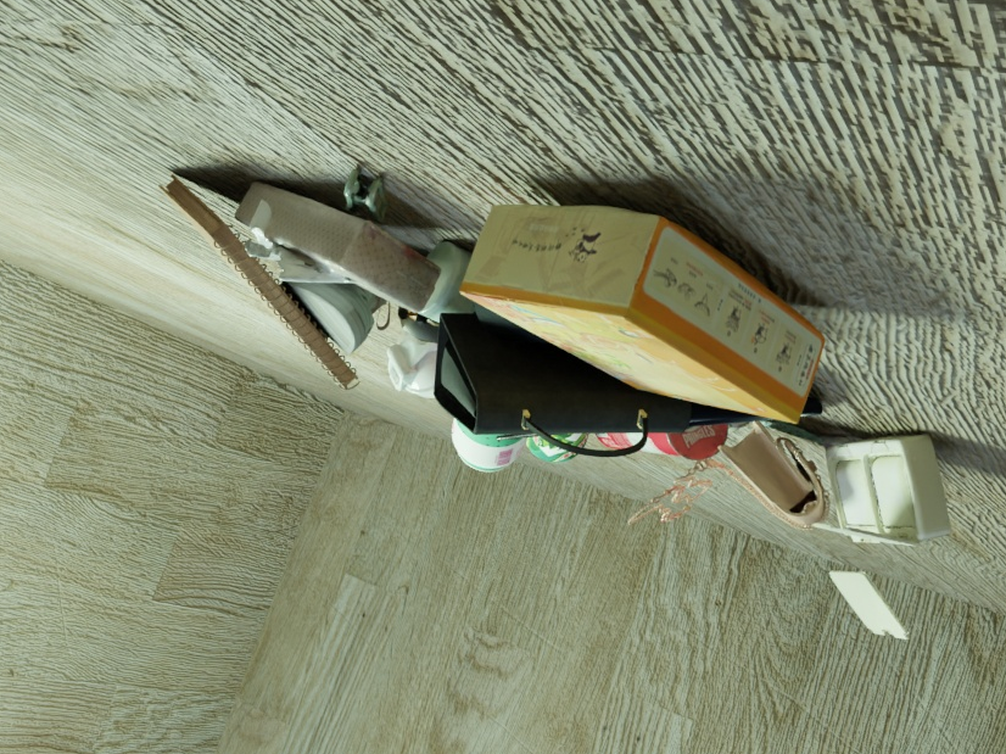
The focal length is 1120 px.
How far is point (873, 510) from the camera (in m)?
0.992
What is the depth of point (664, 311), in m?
0.680
